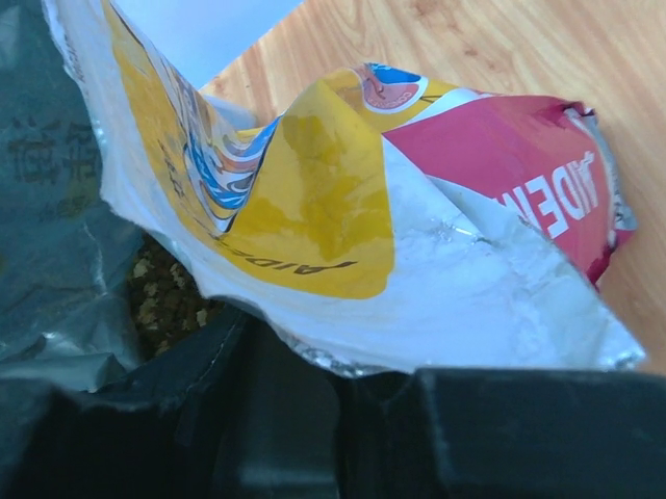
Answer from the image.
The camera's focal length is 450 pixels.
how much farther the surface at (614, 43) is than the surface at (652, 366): 47 mm
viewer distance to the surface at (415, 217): 96 mm
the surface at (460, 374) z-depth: 35 mm
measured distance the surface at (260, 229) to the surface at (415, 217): 39 mm
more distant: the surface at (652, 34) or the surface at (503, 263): the surface at (652, 34)
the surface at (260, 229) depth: 113 mm
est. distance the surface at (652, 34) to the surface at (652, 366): 199 mm
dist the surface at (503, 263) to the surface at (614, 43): 290 mm
